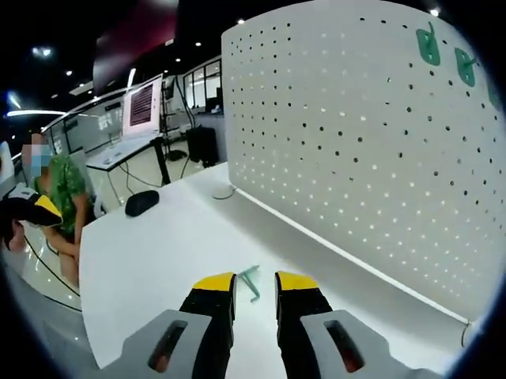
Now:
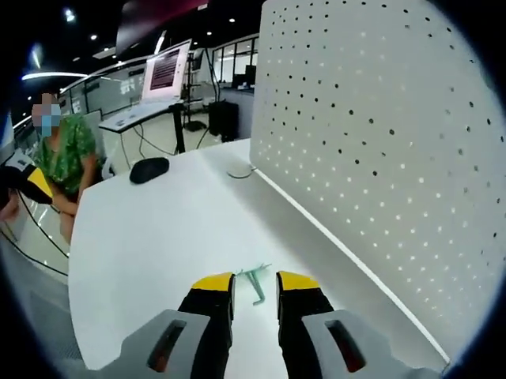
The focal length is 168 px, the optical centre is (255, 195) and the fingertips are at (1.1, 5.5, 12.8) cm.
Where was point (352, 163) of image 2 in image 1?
[329, 174]
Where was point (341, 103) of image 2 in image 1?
[309, 121]
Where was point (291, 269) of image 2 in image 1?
[288, 270]
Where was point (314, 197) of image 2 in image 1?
[300, 209]
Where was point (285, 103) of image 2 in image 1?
[253, 127]
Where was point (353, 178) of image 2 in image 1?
[333, 187]
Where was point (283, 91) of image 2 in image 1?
[249, 116]
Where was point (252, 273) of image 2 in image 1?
[247, 277]
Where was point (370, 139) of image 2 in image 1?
[342, 149]
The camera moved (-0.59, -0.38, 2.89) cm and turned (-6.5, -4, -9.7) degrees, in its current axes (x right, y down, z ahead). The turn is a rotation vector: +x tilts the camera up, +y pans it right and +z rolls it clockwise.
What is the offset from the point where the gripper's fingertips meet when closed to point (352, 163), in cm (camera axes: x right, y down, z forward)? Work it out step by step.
In image 1: (329, 174)
Lens distortion: too large to triangulate
Estimated depth ≈ 17.1 cm
Right of the camera ≈ 11.4 cm
Down from the camera ≈ -3.8 cm
Offset = (right, down, depth) − fingertips = (11.4, -3.8, 17.1) − (1.1, 5.5, 12.8) = (10.3, -9.3, 4.3) cm
Between the fingers? no
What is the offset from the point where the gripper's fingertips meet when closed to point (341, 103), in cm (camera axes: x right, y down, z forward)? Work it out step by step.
In image 1: (309, 121)
Lens distortion: too large to triangulate
Estimated depth ≈ 15.3 cm
Right of the camera ≈ 9.8 cm
Down from the camera ≈ -10.5 cm
Offset = (right, down, depth) − fingertips = (9.8, -10.5, 15.3) − (1.1, 5.5, 12.8) = (8.7, -16.0, 2.5) cm
Between the fingers? no
